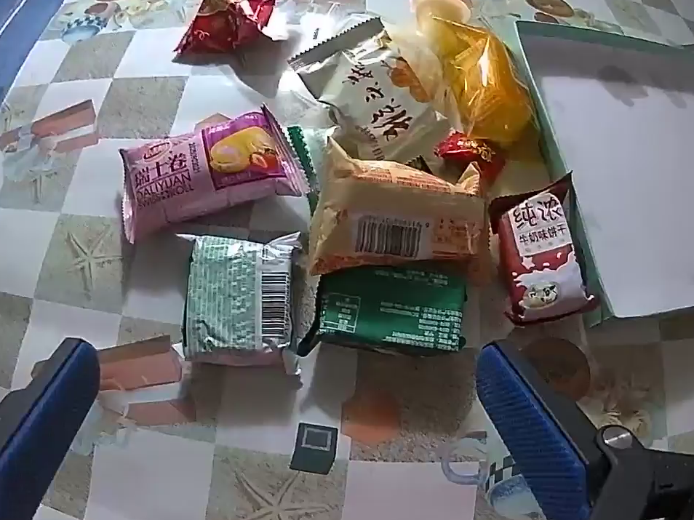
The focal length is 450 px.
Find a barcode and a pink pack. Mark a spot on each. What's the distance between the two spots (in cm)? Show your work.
Barcode: pixel (397, 238), depth ≈ 20.7 cm
Pink pack: pixel (240, 159), depth ≈ 24.3 cm
Difference in the image plane ≈ 8.8 cm
Depth difference = 24.3 - 20.7 = 3.6 cm
Total distance = √(difference in the image plane² + depth difference²) = √(8.8² + 3.6²) = 9.5 cm
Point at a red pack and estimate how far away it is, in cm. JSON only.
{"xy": [535, 241], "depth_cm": 21.1}
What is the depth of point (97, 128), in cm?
31.1
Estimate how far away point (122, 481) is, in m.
0.194
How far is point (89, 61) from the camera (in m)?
0.349
